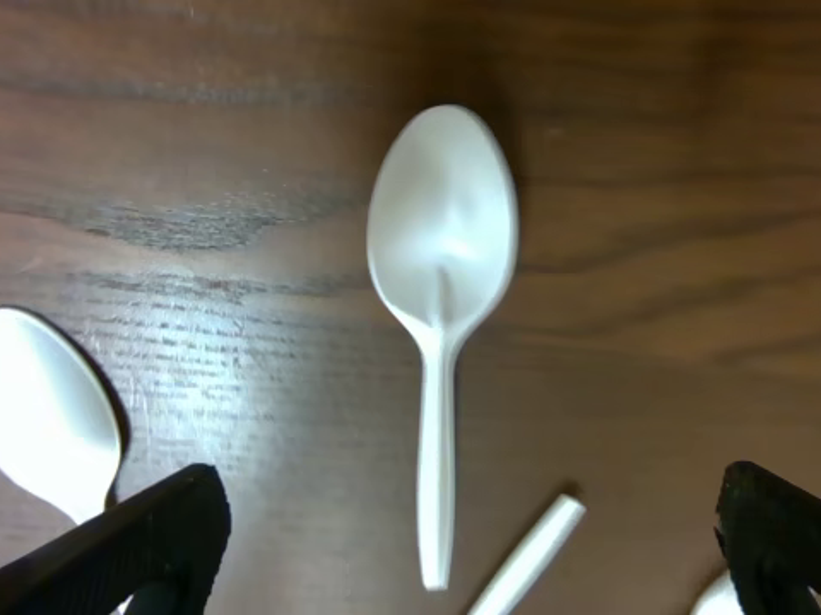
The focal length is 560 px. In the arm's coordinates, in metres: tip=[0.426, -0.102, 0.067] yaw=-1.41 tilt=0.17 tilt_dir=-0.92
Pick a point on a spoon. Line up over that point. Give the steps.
Spoon: at (442, 214)
Going straight down, the gripper lands at: (428, 349)
Error right in the image: about 0.004 m
Error up in the image: about 0.038 m
Image right, in the arm's axes = (cos(yaw), sin(yaw)) = (cos(-1.41), sin(-1.41)) = (0.160, -0.987)
Image up, in the arm's axes = (-sin(yaw), cos(yaw)) = (0.987, 0.160)
Move = error right * image right + error up * image up = 0.004 * (0.160, -0.987) + 0.038 * (0.987, 0.160) = (0.038, 0.002) m
Target = tip + move = (0.426, -0.102) + (0.038, 0.002) = (0.464, -0.100) m
Length of the move = sqrt(0.038^2 + 0.002^2) = 0.038 m
Lined up already (within 0.02 m)? 0.038 >= 0.02, so no
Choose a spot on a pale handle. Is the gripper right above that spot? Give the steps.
Pale handle: at (438, 381)
Going straight down, the gripper lands at: (428, 349)
Error right in the image: about 0.004 m
Error up in the image: about -0.014 m
Image right, in the arm's axes = (cos(yaw), sin(yaw)) = (cos(-1.41), sin(-1.41)) = (0.160, -0.987)
Image up, in the arm's axes = (-sin(yaw), cos(yaw)) = (0.987, 0.160)
Move = error right * image right + error up * image up = 0.004 * (0.160, -0.987) + (-0.014) * (0.987, 0.160) = (-0.013, -0.006) m
Target = tip + move = (0.426, -0.102) + (-0.013, -0.006) = (0.413, -0.108) m
Length of the move = sqrt((-0.013)^2 + (-0.006)^2) = 0.014 m
Lined up (within 0.02 m)? 0.014 < 0.02, so yes
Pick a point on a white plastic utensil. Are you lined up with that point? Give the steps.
White plastic utensil: at (35, 393)
Going straight down, the gripper lands at: (428, 349)
Error right in the image: about -0.111 m
Error up in the image: about -0.012 m
Image right, in the arm's axes = (cos(yaw), sin(yaw)) = (cos(-1.41), sin(-1.41)) = (0.160, -0.987)
Image up, in the arm's axes = (-sin(yaw), cos(yaw)) = (0.987, 0.160)
Move = error right * image right + error up * image up = -0.111 * (0.160, -0.987) + (-0.012) * (0.987, 0.160) = (-0.030, 0.108) m
Target = tip + move = (0.426, -0.102) + (-0.030, 0.108) = (0.396, 0.006) m
Length of the move = sqrt((-0.030)^2 + 0.108^2) = 0.112 m
Lined up (within 0.02 m)? 0.112 >= 0.02, so no
